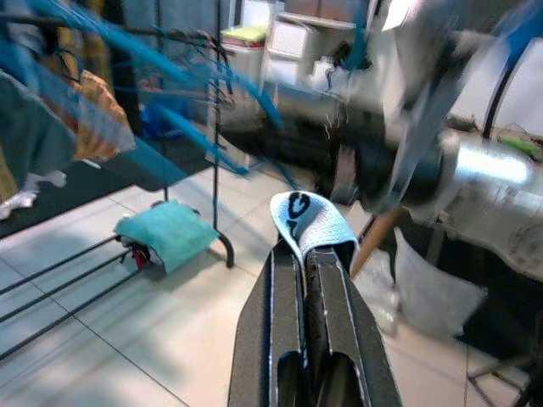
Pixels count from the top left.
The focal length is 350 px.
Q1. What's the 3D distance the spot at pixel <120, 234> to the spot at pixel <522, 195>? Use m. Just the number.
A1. 1.189

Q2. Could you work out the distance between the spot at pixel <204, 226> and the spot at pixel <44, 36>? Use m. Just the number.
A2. 0.753

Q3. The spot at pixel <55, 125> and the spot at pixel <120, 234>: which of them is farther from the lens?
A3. spot at pixel <120, 234>

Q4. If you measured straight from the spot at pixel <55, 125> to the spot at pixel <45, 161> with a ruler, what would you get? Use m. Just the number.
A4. 0.083

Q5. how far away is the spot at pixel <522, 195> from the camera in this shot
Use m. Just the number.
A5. 0.227

